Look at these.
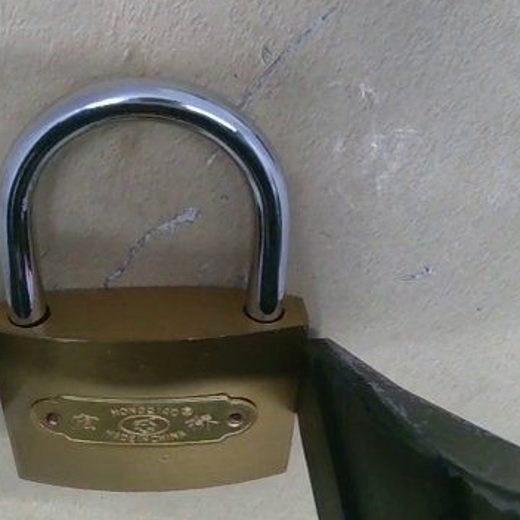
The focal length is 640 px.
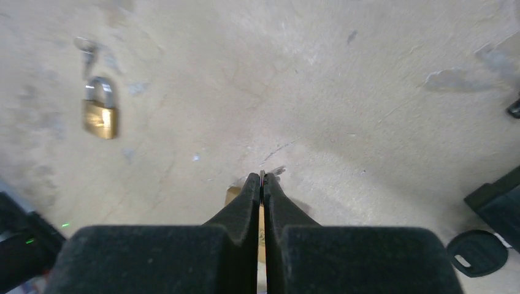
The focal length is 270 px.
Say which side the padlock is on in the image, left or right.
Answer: Left.
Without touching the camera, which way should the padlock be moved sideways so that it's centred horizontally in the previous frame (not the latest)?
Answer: Right.
